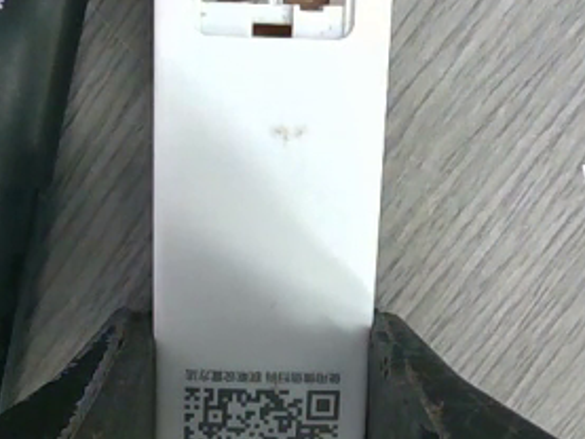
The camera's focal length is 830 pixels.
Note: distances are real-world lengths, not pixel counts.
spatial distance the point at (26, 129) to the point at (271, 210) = 4.1 centimetres
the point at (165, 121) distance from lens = 12.3 centimetres
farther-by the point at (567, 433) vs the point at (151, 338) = 3.4 centimetres
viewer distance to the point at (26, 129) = 13.1 centimetres
